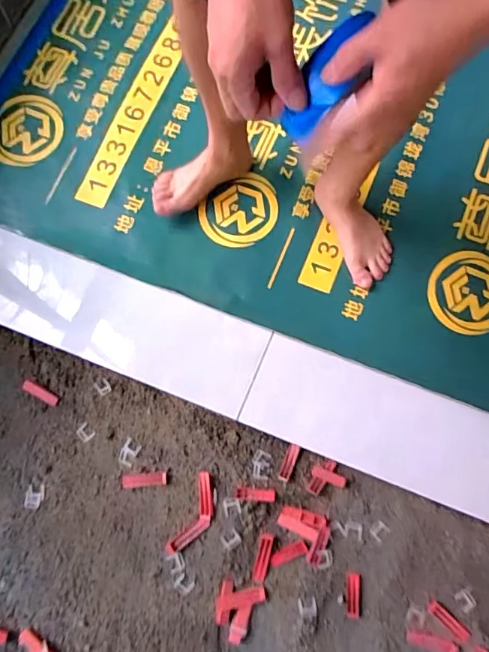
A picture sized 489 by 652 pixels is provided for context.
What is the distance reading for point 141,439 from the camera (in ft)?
2.876

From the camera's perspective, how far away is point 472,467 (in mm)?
773

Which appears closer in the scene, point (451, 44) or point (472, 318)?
point (451, 44)

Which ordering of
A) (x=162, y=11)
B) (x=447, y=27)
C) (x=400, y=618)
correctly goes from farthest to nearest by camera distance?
(x=162, y=11), (x=400, y=618), (x=447, y=27)

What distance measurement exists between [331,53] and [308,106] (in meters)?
0.045

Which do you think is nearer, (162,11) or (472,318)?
(472,318)

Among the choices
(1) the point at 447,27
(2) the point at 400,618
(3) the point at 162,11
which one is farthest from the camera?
(3) the point at 162,11

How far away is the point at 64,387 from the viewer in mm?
912

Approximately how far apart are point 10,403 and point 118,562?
38.3 cm

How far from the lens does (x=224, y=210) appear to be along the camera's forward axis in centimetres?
94.2

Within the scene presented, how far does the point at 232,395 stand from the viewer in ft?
2.712

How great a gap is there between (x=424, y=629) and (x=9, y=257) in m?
1.646

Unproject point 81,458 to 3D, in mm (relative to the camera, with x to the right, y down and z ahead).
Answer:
(-318, 263, 876)

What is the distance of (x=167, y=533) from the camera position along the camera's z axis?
0.825m

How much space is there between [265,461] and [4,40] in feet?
3.556

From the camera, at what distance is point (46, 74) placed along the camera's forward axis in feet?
3.509

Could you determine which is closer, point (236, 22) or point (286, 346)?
point (236, 22)

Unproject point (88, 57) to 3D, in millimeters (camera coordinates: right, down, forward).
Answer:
(-340, -588, 1072)

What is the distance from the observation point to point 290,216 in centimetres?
92.9

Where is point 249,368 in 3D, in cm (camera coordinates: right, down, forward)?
(1.1, 8.4, 84.6)

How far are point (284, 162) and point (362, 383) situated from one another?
19.28 inches

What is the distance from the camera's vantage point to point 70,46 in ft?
3.548

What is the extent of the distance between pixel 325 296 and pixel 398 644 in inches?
26.30
